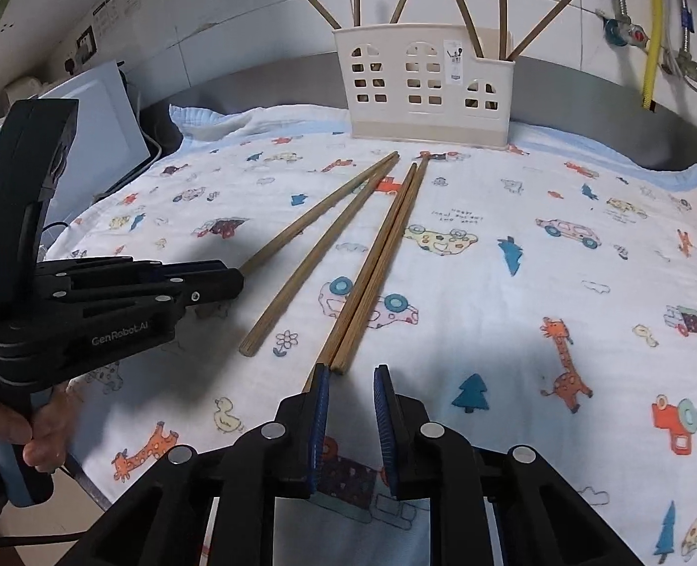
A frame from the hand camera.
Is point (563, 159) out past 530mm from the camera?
No.
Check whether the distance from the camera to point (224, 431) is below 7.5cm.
No.
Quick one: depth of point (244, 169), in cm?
I'd say 32.6cm.
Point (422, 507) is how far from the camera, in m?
Roughly 0.088m from the viewpoint.
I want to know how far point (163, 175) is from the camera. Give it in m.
I'd estimate 0.389m.
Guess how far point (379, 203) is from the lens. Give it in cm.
Roughly 22.9cm from the viewpoint.
